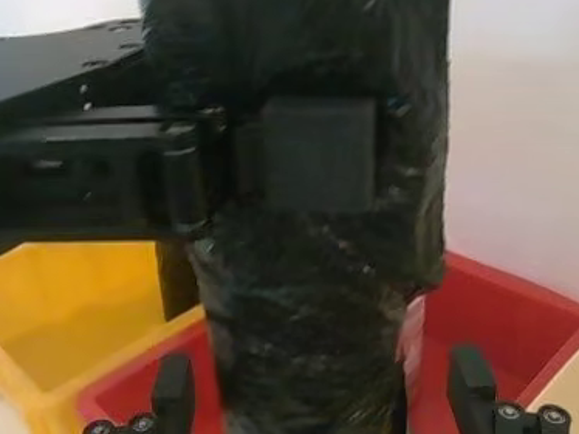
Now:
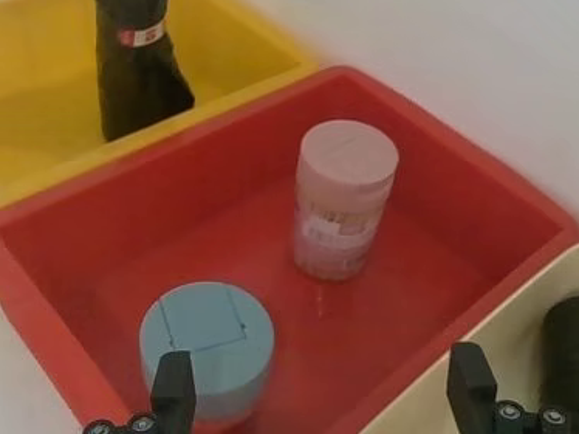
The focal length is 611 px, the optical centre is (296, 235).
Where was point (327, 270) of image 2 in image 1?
hidden
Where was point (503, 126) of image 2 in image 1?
[509, 247]
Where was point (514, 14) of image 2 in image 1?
[491, 155]
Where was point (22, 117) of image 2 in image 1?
[94, 320]
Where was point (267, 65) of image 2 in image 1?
hidden
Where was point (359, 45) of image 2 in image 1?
hidden
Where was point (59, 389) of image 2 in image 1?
out of view
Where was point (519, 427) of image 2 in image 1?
on the gripper
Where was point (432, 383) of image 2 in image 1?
out of view
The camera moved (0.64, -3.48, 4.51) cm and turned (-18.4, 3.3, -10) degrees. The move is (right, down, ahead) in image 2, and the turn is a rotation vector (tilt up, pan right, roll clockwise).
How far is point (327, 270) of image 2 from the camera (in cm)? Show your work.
Match in image 1: hidden, so can't triangulate
Depth by eye: about 33.9 cm
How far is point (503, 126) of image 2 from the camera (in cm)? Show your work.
Match in image 1: (509, 247)
Lens distortion: small
With the camera's turn undone = (509, 247) rotated by (18.4, -3.3, 10) degrees = (489, 83)
Parallax in y = 83 - 126 = -43 px
Pixels from centre = 83 - 235 = -152 px
Depth = (focal length * move down - pixels from centre * move ahead) / parallax = (611 * (-3.48) - (-152) * 4.51) / (-43) = (-2126.28 - (-685.52)) / (-43) = -1440.76 / (-43) = 33.5 cm
